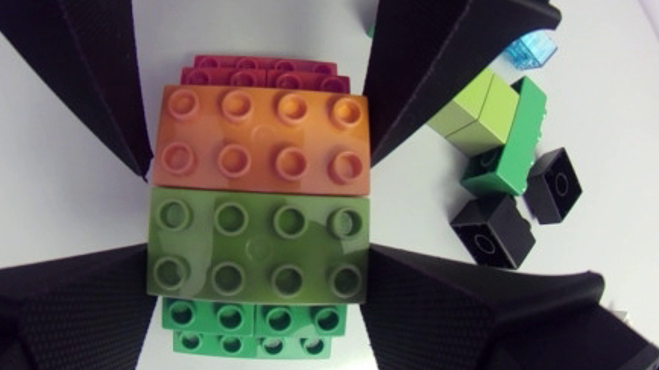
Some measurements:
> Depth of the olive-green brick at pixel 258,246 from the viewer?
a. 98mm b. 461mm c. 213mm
a.
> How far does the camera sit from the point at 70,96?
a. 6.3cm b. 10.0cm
a.
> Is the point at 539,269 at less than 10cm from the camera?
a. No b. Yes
a.
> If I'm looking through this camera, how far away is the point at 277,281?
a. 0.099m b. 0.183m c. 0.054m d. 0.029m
a.
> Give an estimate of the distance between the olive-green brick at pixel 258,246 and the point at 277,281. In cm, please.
1.2cm
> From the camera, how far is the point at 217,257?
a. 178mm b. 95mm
b.
